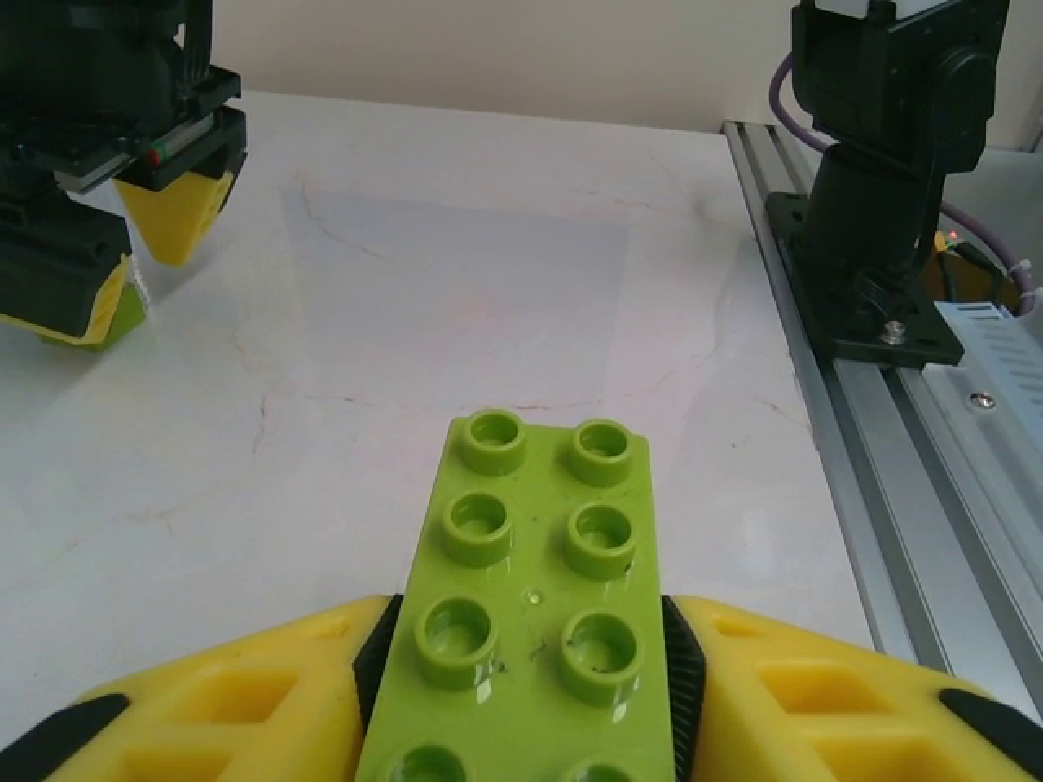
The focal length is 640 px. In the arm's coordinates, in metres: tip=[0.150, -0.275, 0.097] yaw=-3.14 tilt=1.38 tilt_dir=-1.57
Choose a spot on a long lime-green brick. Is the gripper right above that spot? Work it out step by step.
Long lime-green brick: at (538, 588)
Where the gripper would land: (533, 628)
Error right in the image ≈ 0.000 m
Error up in the image ≈ -0.004 m
Image right, in the arm's axes = (cos(yaw), sin(yaw)) = (cos(-3.14), sin(-3.14)) = (-1.000, -0.002)
Image up, in the arm's axes = (-sin(yaw), cos(yaw)) = (0.002, -1.000)
Move = error right · image right + error up · image up = 0.000 · (-1.000, -0.002) + (-0.004) · (0.002, -1.000) = (0.000, 0.004) m
Goal = tip + move = (0.150, -0.275) + (0.000, 0.004) = (0.150, -0.271) m
Distance to move = √(0.000² + 0.004²) = 0.004 m
Lined up (within 0.02 m)? 0.004 < 0.02, so yes
